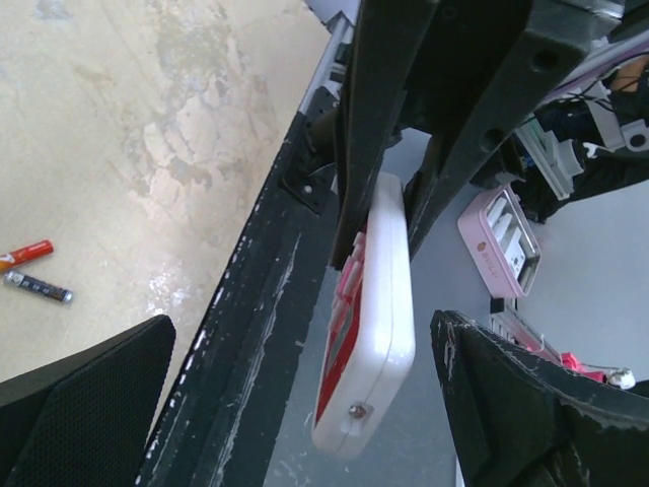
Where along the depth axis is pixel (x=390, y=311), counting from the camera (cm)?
12.1 centimeters.
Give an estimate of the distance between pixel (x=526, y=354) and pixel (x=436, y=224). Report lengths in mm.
671 millimeters.
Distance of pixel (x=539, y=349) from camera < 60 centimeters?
No.
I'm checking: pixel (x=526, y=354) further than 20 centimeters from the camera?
No.
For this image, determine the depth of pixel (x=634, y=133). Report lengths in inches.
29.3 inches.
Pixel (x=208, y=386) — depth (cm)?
37.8 centimeters.
